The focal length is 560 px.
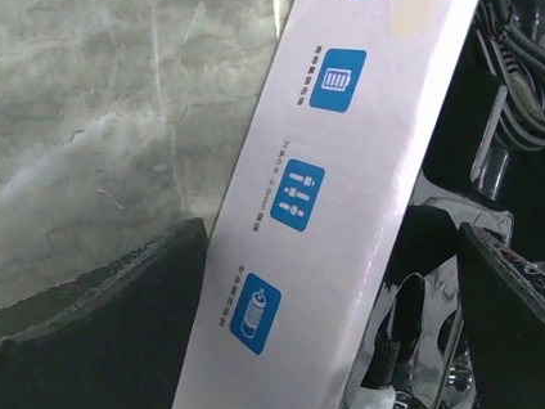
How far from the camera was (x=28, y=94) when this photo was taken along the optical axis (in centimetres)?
12.7

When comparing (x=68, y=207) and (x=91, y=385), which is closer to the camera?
(x=91, y=385)

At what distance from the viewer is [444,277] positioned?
15.5cm

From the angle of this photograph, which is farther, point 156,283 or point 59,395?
point 156,283

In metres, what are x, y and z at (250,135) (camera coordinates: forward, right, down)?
(0.154, -0.006, -0.019)

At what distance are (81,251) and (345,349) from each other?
0.070 m

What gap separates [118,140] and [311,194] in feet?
0.163

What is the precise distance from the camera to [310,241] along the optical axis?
12.4cm

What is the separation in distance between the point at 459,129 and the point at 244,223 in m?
0.069

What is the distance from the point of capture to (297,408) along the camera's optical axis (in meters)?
0.118

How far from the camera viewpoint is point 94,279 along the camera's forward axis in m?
0.105

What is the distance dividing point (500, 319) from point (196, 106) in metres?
0.092

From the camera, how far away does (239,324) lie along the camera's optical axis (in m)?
0.138

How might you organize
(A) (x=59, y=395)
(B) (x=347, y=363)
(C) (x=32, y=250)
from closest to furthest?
(A) (x=59, y=395) < (B) (x=347, y=363) < (C) (x=32, y=250)

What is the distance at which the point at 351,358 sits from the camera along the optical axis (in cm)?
11.4

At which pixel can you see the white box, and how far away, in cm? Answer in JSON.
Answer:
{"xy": [320, 115], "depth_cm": 13.2}

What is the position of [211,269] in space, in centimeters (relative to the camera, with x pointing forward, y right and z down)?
(15.4, -1.6, 1.7)

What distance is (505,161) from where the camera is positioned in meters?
0.176
